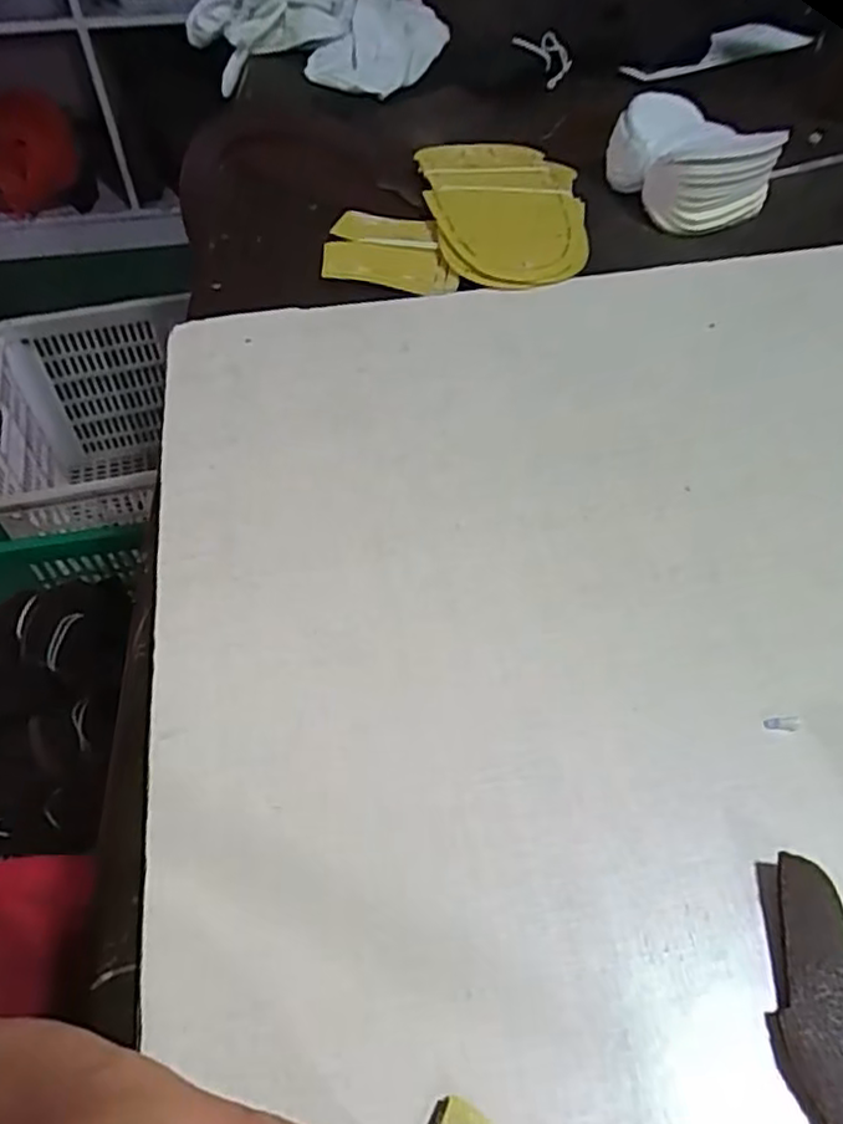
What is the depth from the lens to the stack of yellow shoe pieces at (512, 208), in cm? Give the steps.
Edges: (426, 205), (584, 205)
Real size across the view ≈ 10.5 cm
Apparent size = 584 - 426 = 158 px
Focal length ≈ 730 px
Distance from the camera = focal length × real size / apparent size = 730 × 10.5 / 158 = 48.5 cm
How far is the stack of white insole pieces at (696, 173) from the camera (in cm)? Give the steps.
Edges: (608, 143), (768, 195)
Real size across the view ≈ 11.5 cm
Apparent size = √((768 - 608)² + (195 - 143)²) = 168 px
Distance from the camera = focal length × real size / apparent size = 730 × 11.5 / 168 = 50.0 cm
